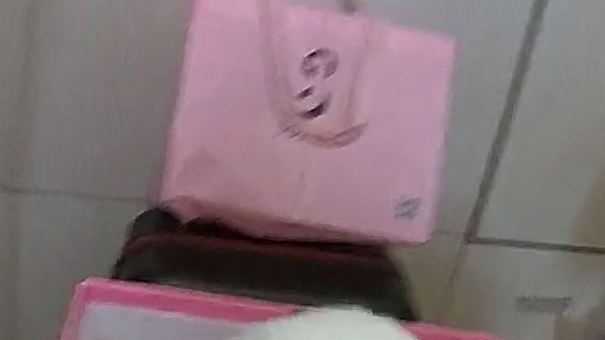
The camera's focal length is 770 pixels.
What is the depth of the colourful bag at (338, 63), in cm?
89.8
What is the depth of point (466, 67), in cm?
100.6
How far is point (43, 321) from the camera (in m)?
1.05
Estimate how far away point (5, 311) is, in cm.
103.2
